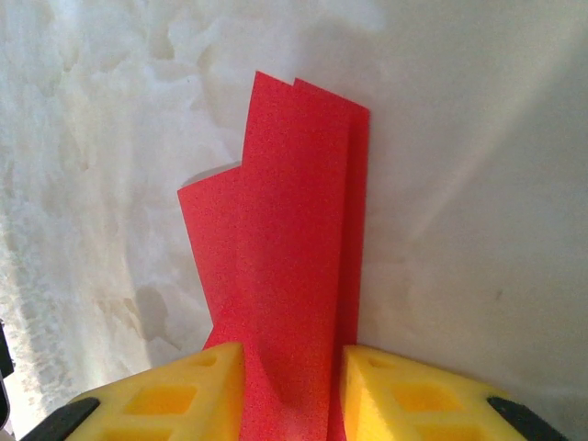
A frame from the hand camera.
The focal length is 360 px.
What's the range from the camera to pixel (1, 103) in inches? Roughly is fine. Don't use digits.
Nine inches

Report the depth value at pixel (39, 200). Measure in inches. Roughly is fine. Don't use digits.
Nine inches

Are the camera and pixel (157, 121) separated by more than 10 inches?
No

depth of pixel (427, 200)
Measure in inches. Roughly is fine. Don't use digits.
Three inches

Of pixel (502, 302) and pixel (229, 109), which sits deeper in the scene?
Pixel (229, 109)

